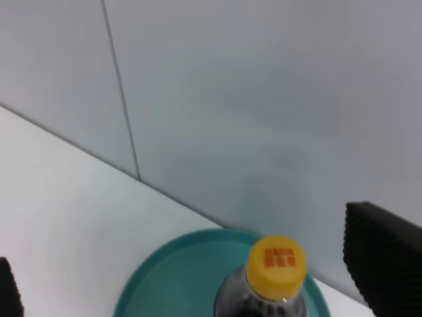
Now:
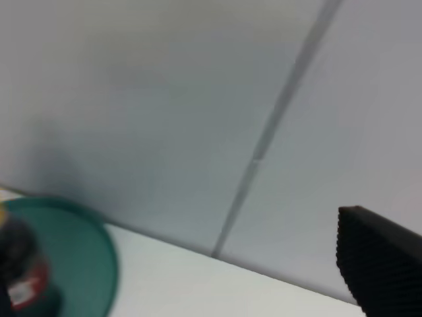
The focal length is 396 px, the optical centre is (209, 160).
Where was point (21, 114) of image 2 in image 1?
[239, 165]
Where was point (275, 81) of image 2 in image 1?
out of view
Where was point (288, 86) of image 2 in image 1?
out of view
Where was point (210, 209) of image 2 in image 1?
out of view
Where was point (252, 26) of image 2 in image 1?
out of view
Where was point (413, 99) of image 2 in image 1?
out of view
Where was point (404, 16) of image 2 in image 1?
out of view
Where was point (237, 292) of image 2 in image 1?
out of view
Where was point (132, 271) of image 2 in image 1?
out of view
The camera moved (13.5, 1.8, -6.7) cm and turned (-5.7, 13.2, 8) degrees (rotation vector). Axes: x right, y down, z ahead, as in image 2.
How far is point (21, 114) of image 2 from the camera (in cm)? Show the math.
In image 1: (239, 165)
Lens distortion: small
Corrected for the turn = (239, 165) rotated by (5.7, -13.2, -8) degrees = (145, 127)
Shift in x = 145 - 21 = 124 px
Pixels from centre = 145 - 209 = -64 px
Depth = (focal length × move right - pixels from centre × move ahead) / shift = (396 × 13.5 - (-64) × (-6.7)) / 124 = (5346 - 428.8) / 124 = 4917.2 / 124 = 39.7 cm
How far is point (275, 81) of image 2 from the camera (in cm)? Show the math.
In image 1: out of view, so can't triangulate
Depth ≈ 31.7 cm
